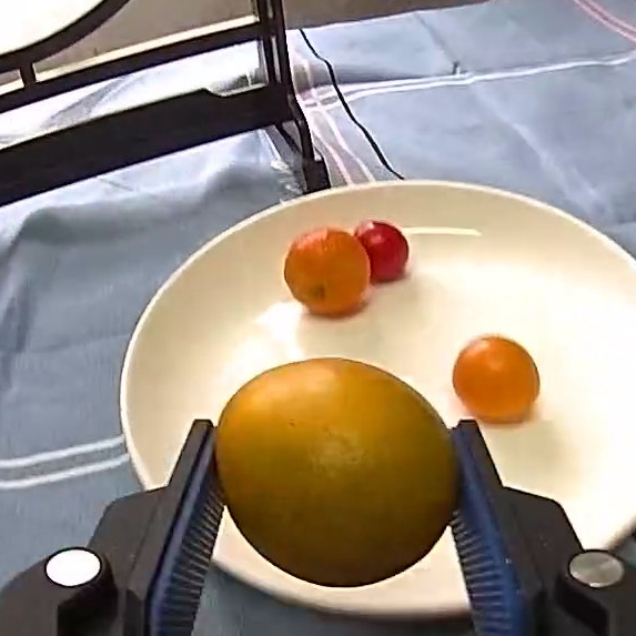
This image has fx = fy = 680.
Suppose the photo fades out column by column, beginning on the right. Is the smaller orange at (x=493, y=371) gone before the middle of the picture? yes
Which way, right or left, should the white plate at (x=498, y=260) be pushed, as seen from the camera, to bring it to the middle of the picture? left
